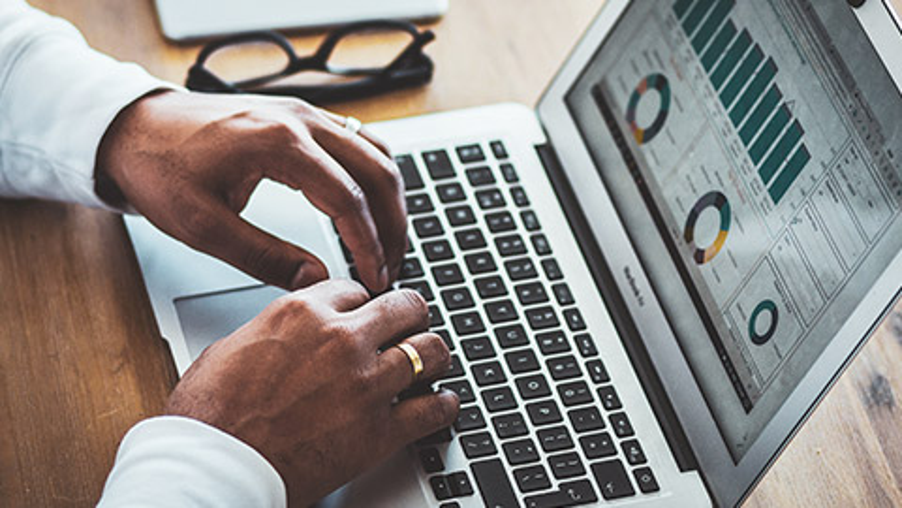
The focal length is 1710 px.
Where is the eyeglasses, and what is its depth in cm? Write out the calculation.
Pixel: (318, 61)
Opposite edges: (188, 74), (431, 59)
Span in pixels = √((431 - 188)² + (74 - 59)²) = 243 px
Real span ≈ 14.0 cm
Depth = focal length · real span / span in pixels = 1710 · 14.0 / 243 = 98.5 cm
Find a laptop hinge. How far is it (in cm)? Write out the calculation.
Pixel: (619, 309)
Opposite edges: (544, 147), (690, 467)
Span in pixels = √((690 - 544)² + (467 - 147)²) = 352 px
Real span ≈ 18.3 cm
Depth = focal length · real span / span in pixels = 1710 · 18.3 / 352 = 88.9 cm
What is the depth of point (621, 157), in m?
0.926
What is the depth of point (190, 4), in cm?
99.8
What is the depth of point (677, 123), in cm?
88.7
